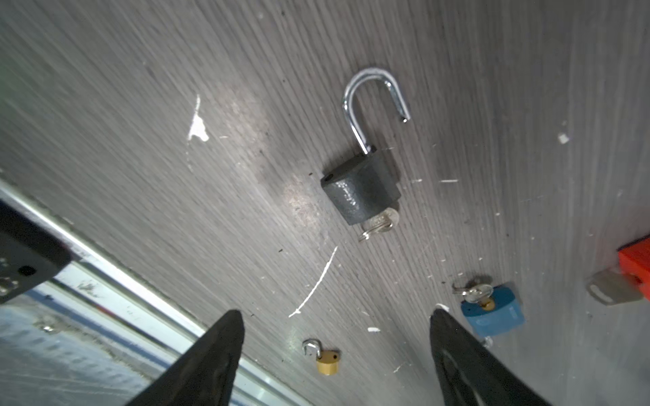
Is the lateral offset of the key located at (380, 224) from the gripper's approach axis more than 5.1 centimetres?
Nope

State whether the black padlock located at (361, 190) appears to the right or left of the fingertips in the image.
Right

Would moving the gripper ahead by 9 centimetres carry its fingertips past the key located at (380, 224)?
Yep

